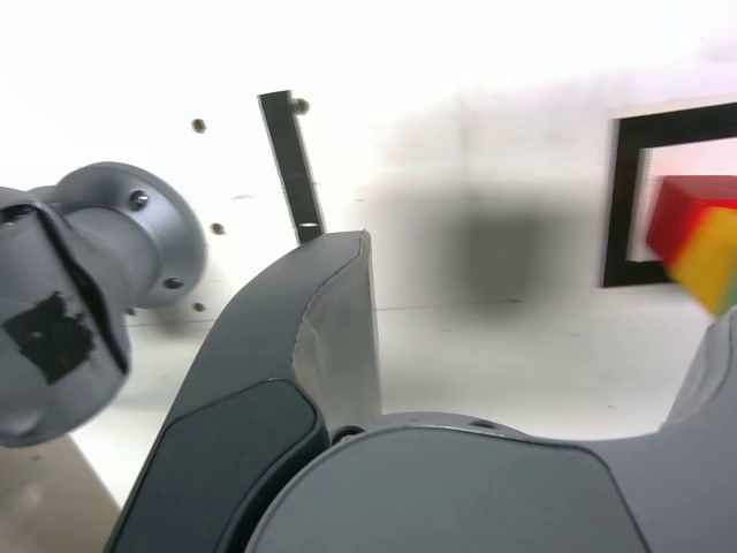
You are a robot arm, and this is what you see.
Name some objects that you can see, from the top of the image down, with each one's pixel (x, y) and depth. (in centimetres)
- black square frame: [633, 135], 24.1 cm
- black strip: [291, 160], 27.1 cm
- red yellow green block: [693, 227], 22.1 cm
- black strip: [90, 292], 23.5 cm

